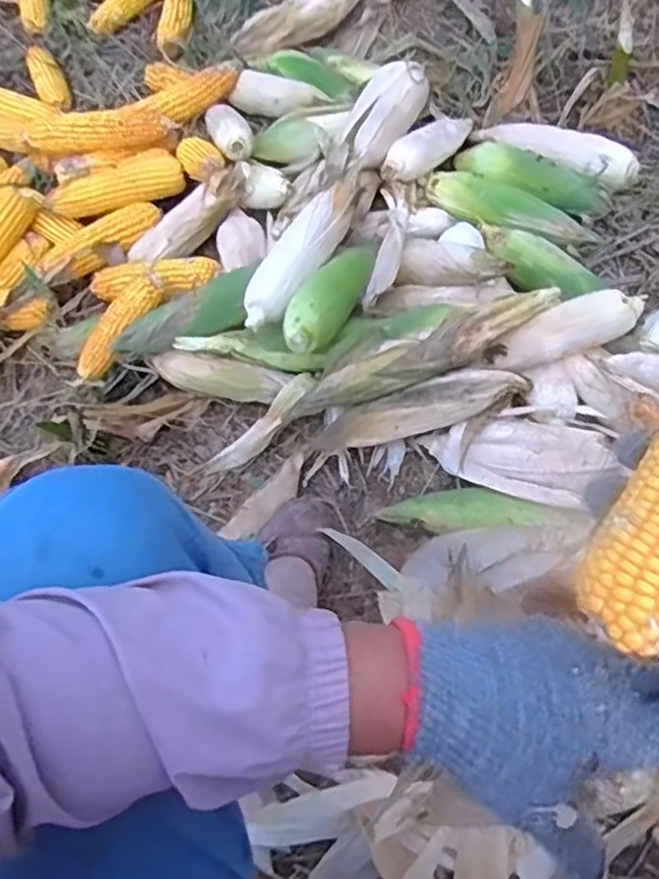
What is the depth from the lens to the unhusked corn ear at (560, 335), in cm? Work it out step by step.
Edges: (492, 358), (643, 307)
Real span across the line of sight ≈ 20.1 cm
Span in pixels = √((643 - 492)² + (358 - 307)²) = 159 px
Focal length ≈ 670 px
Distance = focal length × real span / span in pixels = 670 × 20.1 / 159 = 84.7 cm
